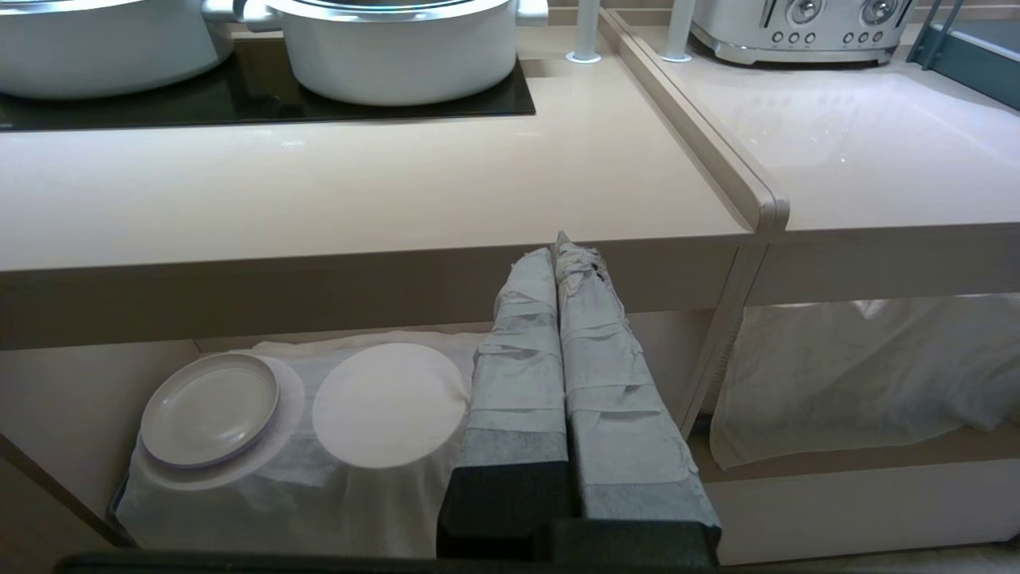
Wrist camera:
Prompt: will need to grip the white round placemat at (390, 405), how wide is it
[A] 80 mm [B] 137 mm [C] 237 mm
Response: [C] 237 mm

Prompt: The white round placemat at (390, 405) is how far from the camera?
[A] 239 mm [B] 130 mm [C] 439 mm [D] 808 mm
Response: [D] 808 mm

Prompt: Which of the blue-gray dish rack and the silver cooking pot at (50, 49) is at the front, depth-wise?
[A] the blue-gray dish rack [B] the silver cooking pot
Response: [B] the silver cooking pot

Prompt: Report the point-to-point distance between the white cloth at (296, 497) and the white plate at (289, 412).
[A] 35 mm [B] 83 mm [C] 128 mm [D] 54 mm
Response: [C] 128 mm

